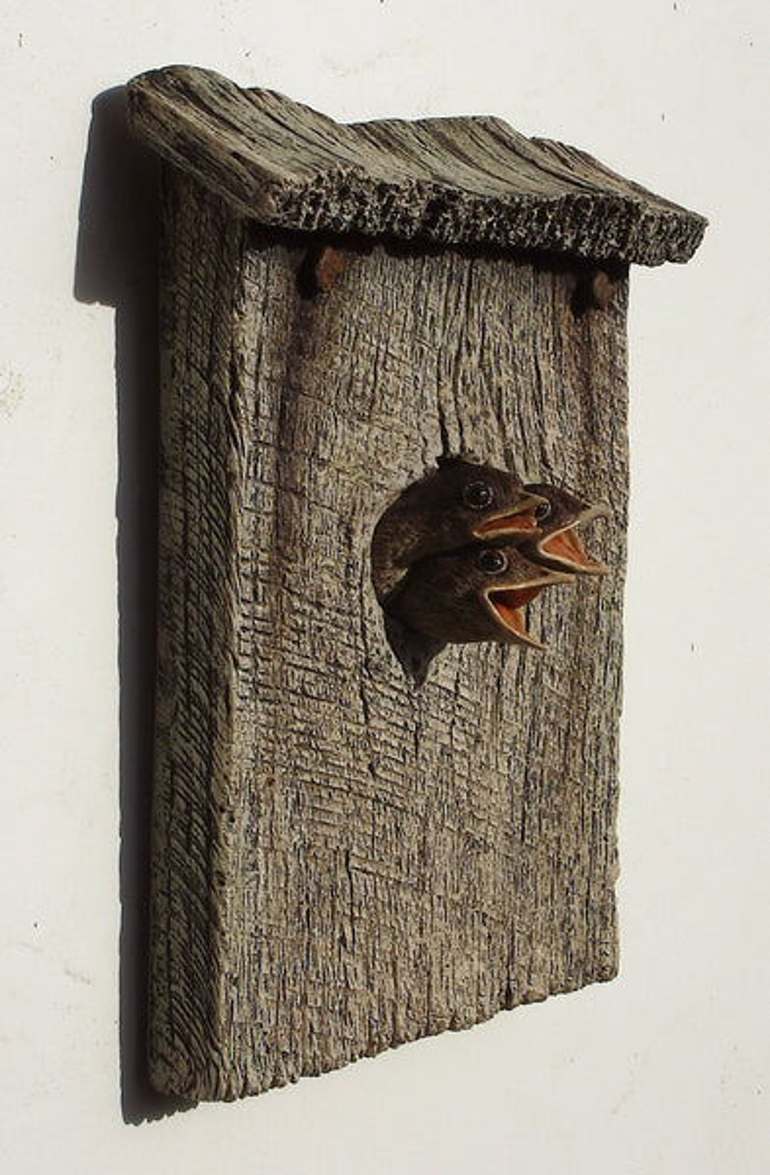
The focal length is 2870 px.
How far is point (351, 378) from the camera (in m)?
0.853
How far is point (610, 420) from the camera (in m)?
0.930
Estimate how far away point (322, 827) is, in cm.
86.0
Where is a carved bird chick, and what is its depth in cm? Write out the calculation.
Position in the image: (471, 594)
Endpoints: (383, 606), (571, 578)
Apparent size = √((571 − 383)² + (606 − 578)²) = 190 px
Actual size ≈ 5.7 cm
Distance = focal length × actual size ÷ apparent size = 2870 × 5.7 ÷ 190 = 86.1 cm
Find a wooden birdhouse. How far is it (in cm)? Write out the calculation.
Position in the image: (341, 680)
Endpoints: (357, 1056), (404, 124)
Apparent size = √((404 − 357)² + (1056 − 124)²) = 933 px
Actual size ≈ 28.0 cm
Distance = focal length × actual size ÷ apparent size = 2870 × 28.0 ÷ 933 = 86.1 cm
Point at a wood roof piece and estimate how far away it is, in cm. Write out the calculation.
Position in the image: (400, 173)
Endpoints: (130, 118), (702, 235)
Apparent size = √((702 − 130)² + (235 − 118)²) = 584 px
Actual size ≈ 17.0 cm
Distance = focal length × actual size ÷ apparent size = 2870 × 17.0 ÷ 584 = 83.5 cm
